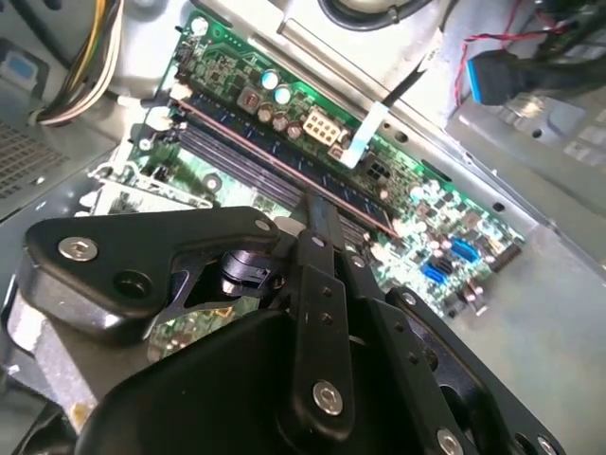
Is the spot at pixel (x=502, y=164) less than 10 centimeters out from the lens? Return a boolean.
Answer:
False
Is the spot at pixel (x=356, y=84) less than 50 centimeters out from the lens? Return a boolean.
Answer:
True
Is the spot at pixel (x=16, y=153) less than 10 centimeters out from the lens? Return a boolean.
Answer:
False
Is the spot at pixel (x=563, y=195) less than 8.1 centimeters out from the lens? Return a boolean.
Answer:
False
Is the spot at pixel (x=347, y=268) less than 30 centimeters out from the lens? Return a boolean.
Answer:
True
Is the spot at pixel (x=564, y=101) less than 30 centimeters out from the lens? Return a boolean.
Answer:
True
